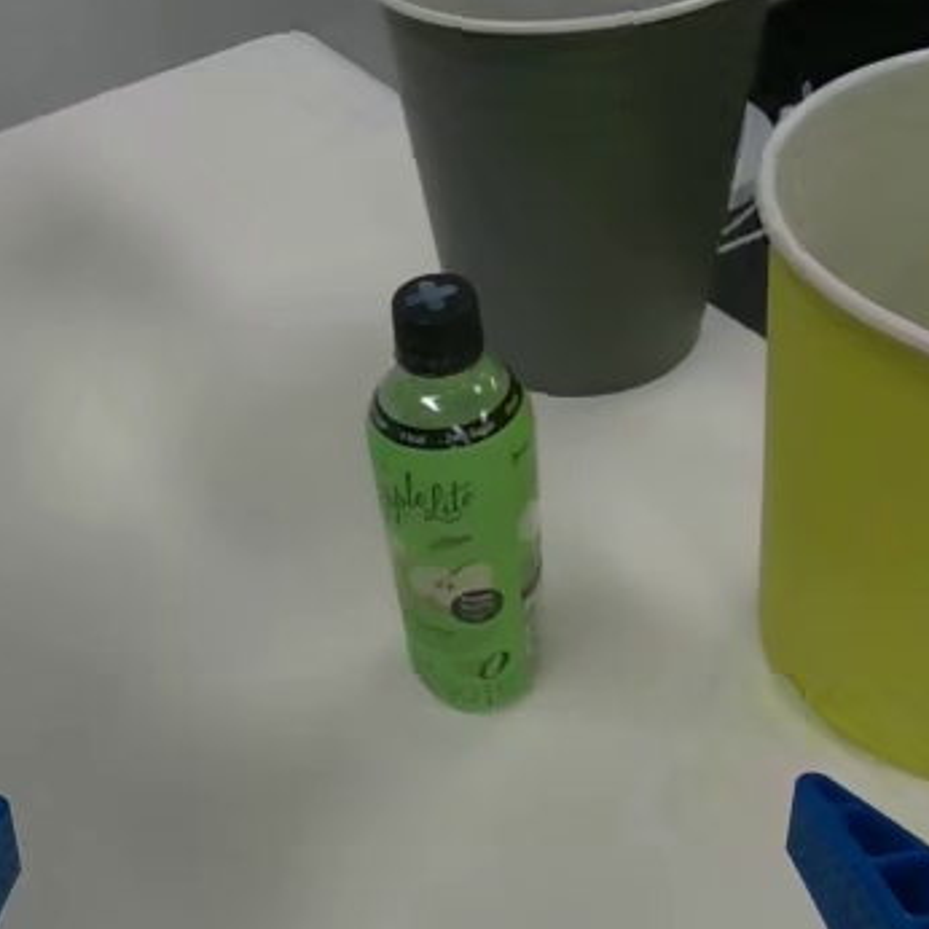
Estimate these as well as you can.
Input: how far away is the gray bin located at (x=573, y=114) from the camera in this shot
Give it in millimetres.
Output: The camera is 479mm from the gray bin located at (x=573, y=114).
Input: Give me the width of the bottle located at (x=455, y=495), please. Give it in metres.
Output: About 0.061m.
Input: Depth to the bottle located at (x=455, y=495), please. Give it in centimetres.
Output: 38.0cm, roughly.
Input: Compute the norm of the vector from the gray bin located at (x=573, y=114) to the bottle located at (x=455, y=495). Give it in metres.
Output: Straight line: 0.210m.
